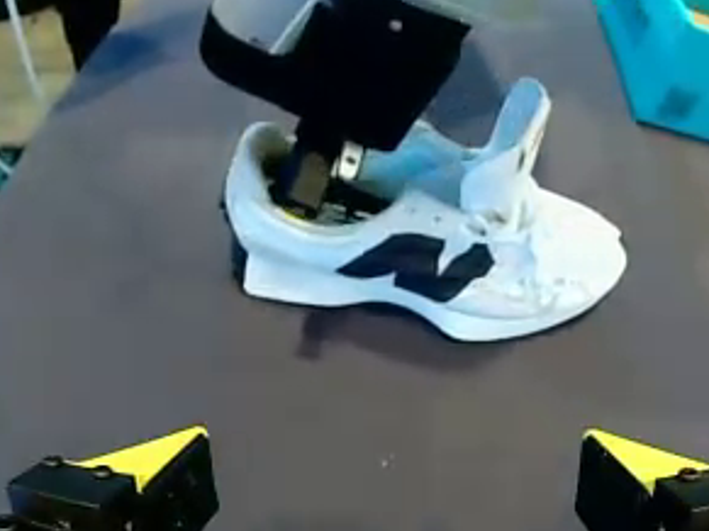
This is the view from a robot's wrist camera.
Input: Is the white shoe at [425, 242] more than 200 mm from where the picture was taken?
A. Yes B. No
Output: A
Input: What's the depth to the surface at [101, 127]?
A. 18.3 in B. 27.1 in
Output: A
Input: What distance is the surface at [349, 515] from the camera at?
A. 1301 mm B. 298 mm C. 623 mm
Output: B
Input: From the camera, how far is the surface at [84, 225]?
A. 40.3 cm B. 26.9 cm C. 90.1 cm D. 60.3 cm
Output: A
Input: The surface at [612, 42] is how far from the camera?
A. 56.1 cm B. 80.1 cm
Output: A
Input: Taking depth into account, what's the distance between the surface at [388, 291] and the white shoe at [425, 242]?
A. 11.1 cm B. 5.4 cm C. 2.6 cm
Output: B
